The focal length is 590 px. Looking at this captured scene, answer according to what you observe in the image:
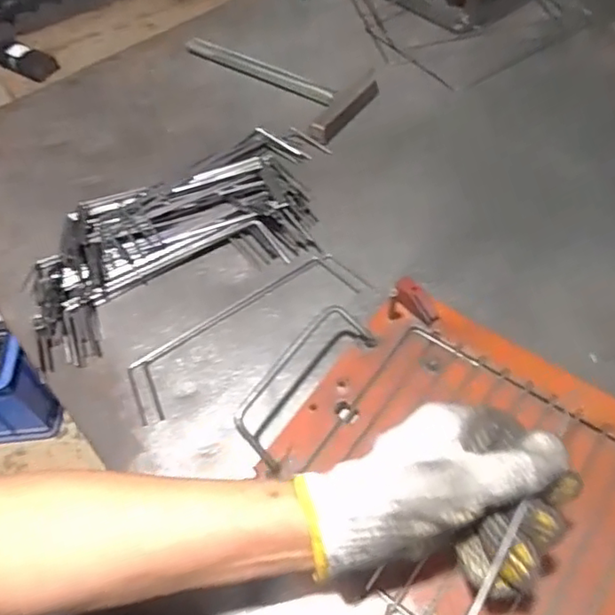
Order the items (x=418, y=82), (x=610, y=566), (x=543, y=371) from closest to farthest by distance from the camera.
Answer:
(x=610, y=566)
(x=543, y=371)
(x=418, y=82)

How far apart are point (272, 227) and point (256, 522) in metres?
0.321

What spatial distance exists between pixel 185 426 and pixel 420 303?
215 millimetres

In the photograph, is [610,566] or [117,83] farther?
[117,83]

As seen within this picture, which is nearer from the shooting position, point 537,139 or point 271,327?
point 271,327

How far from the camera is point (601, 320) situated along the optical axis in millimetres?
485

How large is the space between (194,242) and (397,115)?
0.900 feet

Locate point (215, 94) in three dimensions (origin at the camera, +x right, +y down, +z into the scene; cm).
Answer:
(-11.1, -25.7, 71.1)

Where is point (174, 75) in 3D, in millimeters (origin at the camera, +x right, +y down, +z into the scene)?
(-170, -296, 756)

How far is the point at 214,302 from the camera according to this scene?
537 millimetres

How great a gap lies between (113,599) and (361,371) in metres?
0.237

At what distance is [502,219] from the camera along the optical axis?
0.560m

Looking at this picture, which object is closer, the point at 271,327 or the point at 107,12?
the point at 271,327

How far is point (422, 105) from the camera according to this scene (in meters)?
0.663

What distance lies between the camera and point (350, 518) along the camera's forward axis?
295mm

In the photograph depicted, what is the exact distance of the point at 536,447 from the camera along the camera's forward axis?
1.032ft

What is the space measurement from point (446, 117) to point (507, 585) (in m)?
0.494

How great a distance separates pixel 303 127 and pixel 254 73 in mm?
126

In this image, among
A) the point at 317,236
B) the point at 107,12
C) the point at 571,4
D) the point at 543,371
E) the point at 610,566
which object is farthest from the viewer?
the point at 107,12

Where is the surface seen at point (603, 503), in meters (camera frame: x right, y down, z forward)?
(0.201, 0.133, 0.397)

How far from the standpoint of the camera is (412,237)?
0.556 m

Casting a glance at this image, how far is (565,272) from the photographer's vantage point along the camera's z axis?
20.52 inches

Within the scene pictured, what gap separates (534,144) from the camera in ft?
2.011
